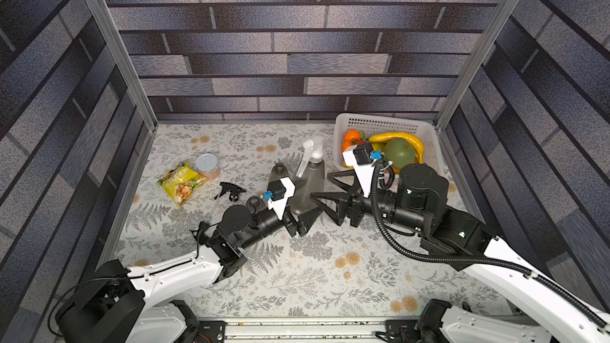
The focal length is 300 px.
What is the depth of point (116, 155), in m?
1.020
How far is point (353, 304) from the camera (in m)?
0.808
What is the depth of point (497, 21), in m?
0.920
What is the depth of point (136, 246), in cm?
90.7
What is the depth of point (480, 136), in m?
1.037
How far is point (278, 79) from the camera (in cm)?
113.2
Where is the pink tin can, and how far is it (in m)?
(206, 164), 1.029 m
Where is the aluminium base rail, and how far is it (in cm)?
(371, 335), 77.1 cm
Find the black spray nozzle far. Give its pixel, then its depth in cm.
(226, 187), 102.3 cm
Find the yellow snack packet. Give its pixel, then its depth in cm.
(180, 182), 100.6 cm
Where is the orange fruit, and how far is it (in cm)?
(349, 135), 112.8 cm
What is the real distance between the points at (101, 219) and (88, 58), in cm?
48.8
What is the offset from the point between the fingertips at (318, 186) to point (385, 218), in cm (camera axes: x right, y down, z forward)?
10.7, 4.7, -8.6
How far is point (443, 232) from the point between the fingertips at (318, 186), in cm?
23.8
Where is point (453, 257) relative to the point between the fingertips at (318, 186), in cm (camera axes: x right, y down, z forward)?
18.6, 9.0, -16.2
